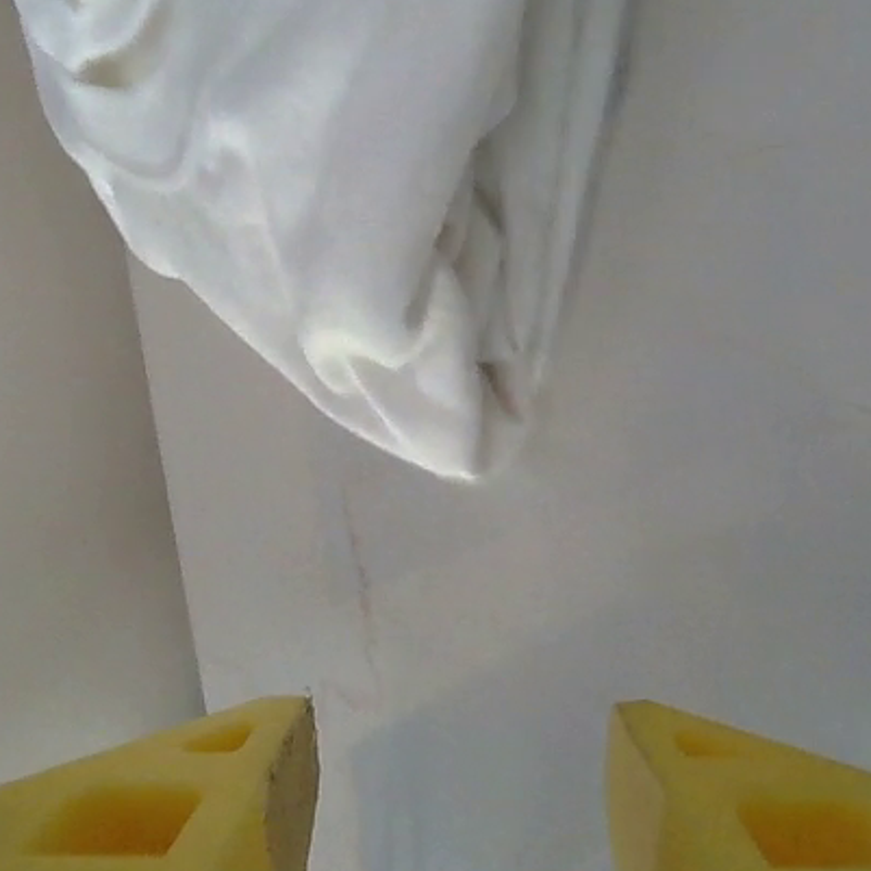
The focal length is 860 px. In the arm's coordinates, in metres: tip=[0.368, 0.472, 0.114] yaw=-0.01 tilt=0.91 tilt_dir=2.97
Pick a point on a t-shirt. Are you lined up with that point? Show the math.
T-shirt: pixel (335, 174)
Spot straight below the gripper: (865, 529)
Gap right in the image: about -0.082 m
Gap up in the image: about 0.056 m
Image right, in the arm's axes = (cos(yaw), sin(yaw)) = (cos(-0.01), sin(-0.01)) = (1.000, -0.010)
Image up, in the arm's axes = (-sin(yaw), cos(yaw)) = (0.010, 1.000)
Move = gap right * image right + gap up * image up = -0.082 * (1.000, -0.010) + 0.056 * (0.010, 1.000) = (-0.081, 0.057) m
Goal = tip + move = (0.368, 0.472) + (-0.081, 0.057) = (0.287, 0.529) m
Length of the move = sqrt((-0.081)^2 + 0.057^2) = 0.099 m
Lined up (within 0.02 m)? 0.099 >= 0.02, so no
